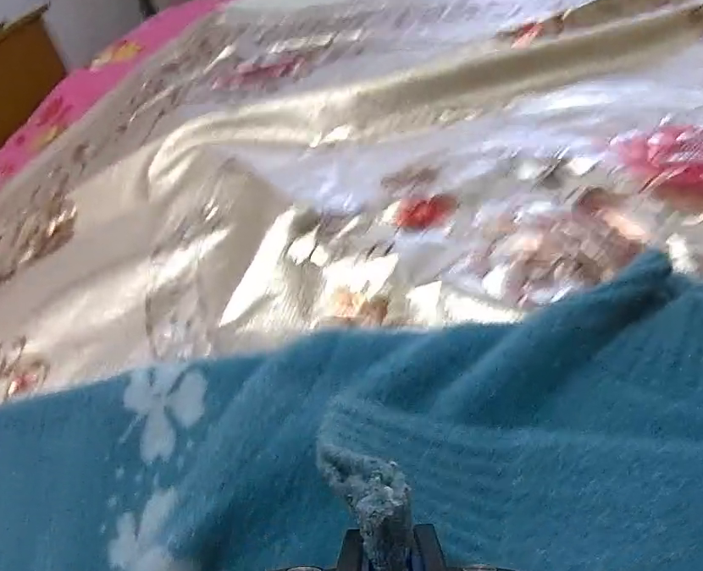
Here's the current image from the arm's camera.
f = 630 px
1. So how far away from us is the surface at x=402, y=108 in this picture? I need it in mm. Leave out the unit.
434
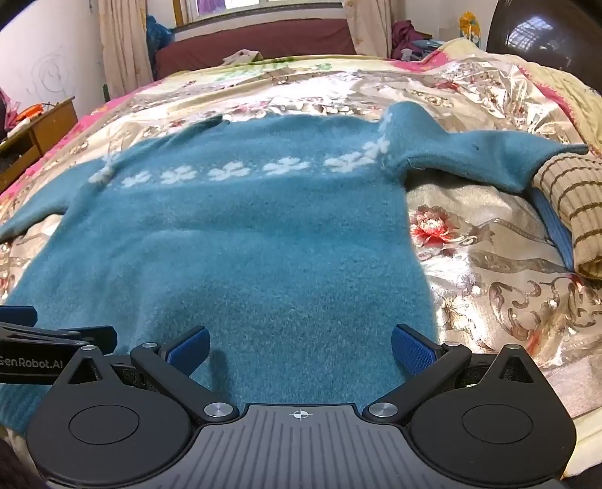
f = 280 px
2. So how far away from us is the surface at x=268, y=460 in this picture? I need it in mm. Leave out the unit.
42
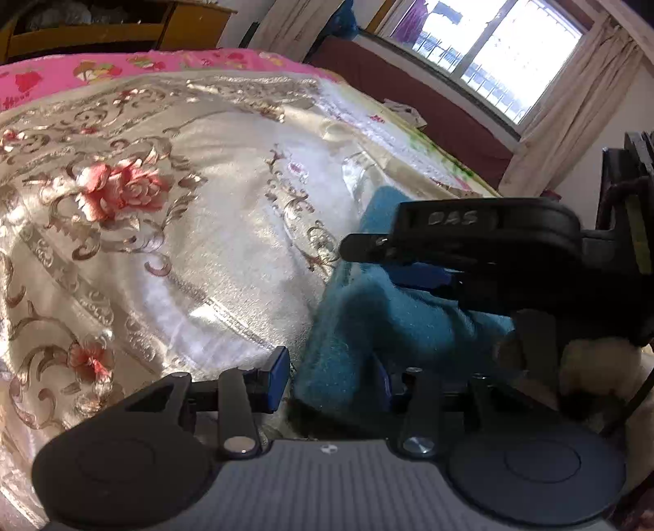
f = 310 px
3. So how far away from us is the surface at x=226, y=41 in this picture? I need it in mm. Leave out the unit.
1519
